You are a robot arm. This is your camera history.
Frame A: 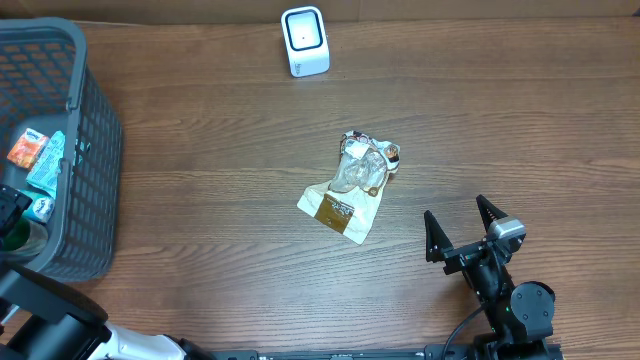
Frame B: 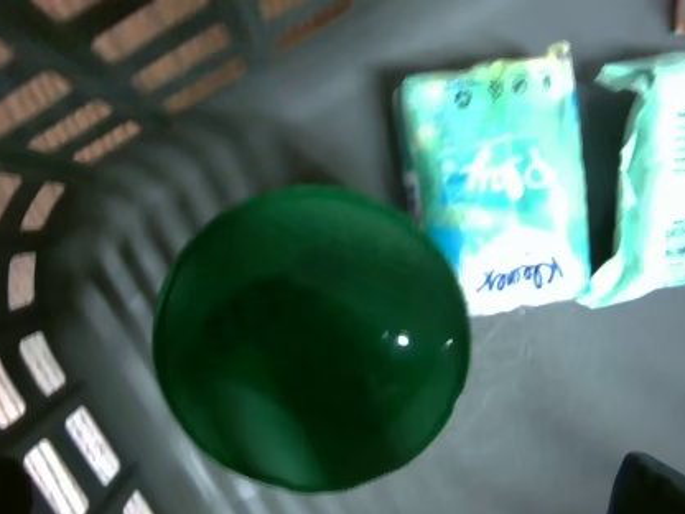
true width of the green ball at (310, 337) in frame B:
6.4 centimeters
